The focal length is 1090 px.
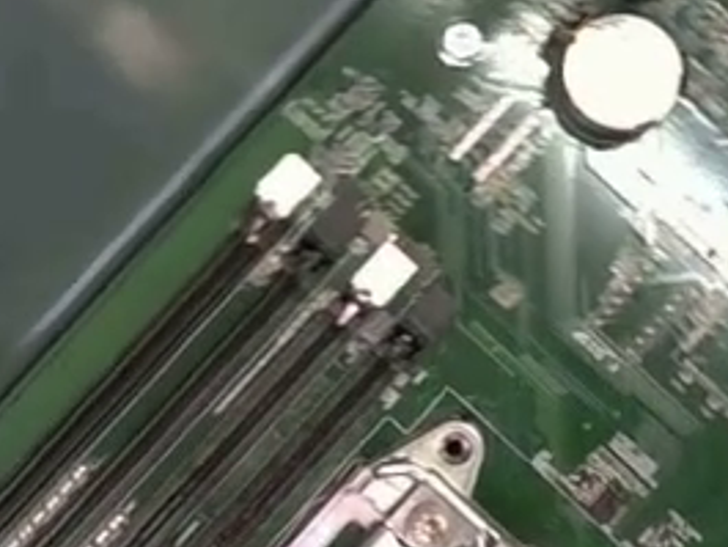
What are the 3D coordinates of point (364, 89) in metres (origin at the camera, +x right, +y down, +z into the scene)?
(0.000, -0.032, 0.193)

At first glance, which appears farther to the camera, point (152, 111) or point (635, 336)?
point (635, 336)

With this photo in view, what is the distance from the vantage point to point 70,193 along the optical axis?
0.145 metres

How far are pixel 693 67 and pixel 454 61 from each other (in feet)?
0.139

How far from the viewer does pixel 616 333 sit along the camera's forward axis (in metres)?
0.191

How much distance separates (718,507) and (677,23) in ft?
0.281

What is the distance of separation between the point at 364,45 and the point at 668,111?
0.180 ft

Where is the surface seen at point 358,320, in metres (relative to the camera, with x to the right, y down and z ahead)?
(-0.001, 0.008, 0.182)

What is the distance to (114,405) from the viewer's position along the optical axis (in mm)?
184

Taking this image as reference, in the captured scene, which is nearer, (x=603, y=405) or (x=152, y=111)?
(x=152, y=111)

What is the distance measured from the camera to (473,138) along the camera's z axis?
193 millimetres

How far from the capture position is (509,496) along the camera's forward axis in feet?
0.617

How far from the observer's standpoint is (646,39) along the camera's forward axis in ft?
0.620

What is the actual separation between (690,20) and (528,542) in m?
0.096

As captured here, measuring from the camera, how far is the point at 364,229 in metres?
0.186

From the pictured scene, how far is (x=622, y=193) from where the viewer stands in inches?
7.59

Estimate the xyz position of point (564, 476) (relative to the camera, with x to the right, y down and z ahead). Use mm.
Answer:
(35, 35, 188)

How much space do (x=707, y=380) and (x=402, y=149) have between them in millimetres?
67

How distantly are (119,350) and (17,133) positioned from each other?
0.077m

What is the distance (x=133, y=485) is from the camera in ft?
0.602
